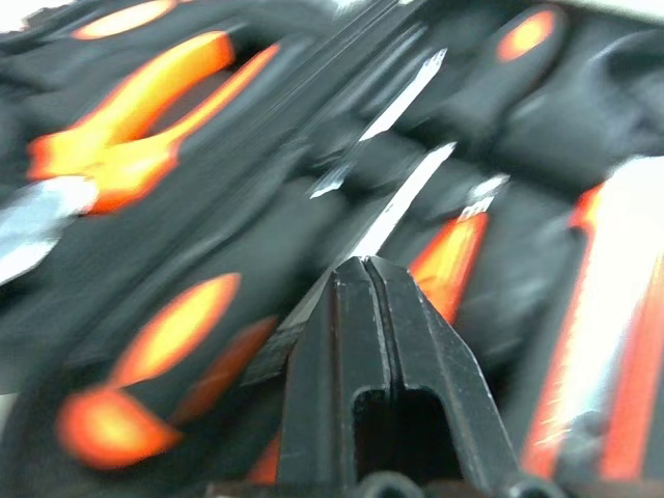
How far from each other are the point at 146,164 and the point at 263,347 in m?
0.06

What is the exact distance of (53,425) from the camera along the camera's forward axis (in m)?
0.08

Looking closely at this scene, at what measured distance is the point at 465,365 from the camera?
63 mm

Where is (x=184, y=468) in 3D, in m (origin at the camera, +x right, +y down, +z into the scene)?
(-0.030, 0.044, 0.082)

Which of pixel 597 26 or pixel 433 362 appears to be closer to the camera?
pixel 433 362

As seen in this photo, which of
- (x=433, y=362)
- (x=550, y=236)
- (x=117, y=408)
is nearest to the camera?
(x=433, y=362)

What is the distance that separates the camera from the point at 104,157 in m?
0.12

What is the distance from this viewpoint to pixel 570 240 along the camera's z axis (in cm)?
10.7

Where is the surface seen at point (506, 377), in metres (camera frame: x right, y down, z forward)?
(0.038, 0.028, 0.088)

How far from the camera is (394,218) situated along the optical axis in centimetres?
11.2

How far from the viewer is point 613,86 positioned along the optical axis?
0.14 m

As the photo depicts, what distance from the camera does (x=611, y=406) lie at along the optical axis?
8.3 centimetres

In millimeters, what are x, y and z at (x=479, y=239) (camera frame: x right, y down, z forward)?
(39, -3, 109)

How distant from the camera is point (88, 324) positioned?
3.58 inches

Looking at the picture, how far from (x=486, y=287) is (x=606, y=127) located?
7.4 centimetres

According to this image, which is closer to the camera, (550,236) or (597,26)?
(550,236)

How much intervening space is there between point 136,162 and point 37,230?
30 mm

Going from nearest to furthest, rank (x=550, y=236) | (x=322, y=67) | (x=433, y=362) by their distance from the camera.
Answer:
(x=433, y=362) → (x=550, y=236) → (x=322, y=67)

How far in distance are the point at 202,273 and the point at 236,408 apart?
1.25 inches

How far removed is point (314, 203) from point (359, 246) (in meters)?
0.02

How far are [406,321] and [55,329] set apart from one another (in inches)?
3.04

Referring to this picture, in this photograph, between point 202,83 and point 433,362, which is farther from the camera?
point 202,83

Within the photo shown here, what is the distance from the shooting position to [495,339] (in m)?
0.09
